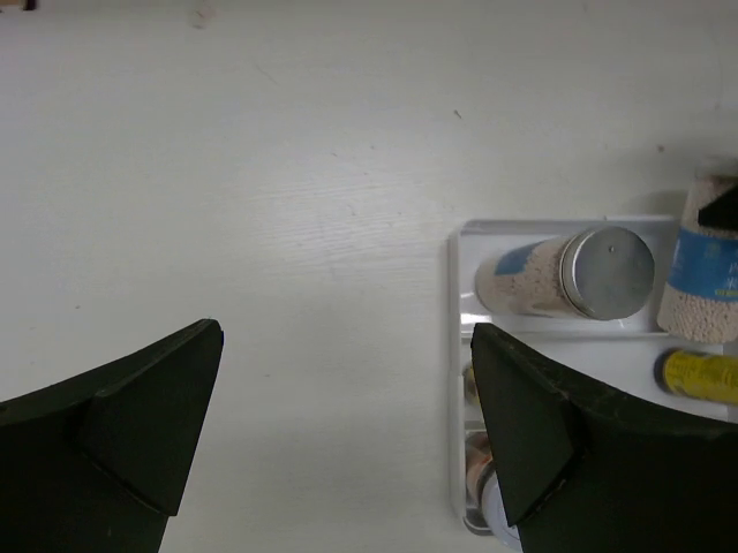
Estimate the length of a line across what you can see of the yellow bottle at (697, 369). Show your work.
True span ≈ 3.8 cm
Edge pixels: (694, 397), (700, 353)
Span in pixels = √((700 − 694)² + (397 − 353)²) = 44 px
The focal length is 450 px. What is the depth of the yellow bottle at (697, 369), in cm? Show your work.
Distance = focal length × true span / span in pixels = 450 × 3.8 / 44 = 38.9 cm
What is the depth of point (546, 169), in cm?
43.5
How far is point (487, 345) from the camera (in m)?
0.13
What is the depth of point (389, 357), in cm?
41.9
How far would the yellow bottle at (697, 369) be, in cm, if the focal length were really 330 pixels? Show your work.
Distance = focal length × true span / span in pixels = 330 × 3.8 / 44 = 28.5 cm
